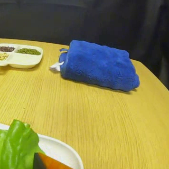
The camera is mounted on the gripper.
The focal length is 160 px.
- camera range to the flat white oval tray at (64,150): 16.4 centimetres.
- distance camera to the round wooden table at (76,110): 26.2 centimetres.
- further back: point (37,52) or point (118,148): Point (37,52).
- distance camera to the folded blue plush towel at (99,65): 34.7 centimetres.
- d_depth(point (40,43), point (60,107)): 34.7 centimetres.
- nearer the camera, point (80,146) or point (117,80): Point (80,146).
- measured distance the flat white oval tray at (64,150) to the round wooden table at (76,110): 10.4 centimetres.
